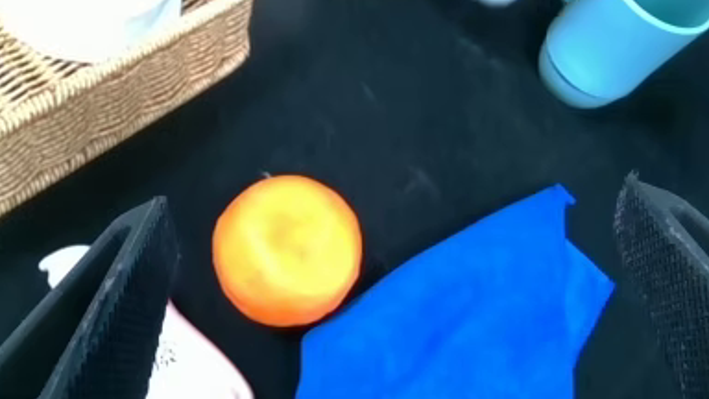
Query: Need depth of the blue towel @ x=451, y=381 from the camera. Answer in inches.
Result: The depth is 11.2 inches.
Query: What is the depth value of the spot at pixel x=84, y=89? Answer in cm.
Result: About 27.0 centimetres from the camera.
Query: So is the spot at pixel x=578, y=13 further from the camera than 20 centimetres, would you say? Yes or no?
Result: yes
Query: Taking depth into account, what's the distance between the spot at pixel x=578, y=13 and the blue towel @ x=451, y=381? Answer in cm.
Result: They're about 25.4 centimetres apart.
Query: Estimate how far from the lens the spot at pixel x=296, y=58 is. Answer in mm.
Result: Maybe 388 millimetres.
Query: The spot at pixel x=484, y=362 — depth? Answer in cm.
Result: Approximately 29.2 centimetres.
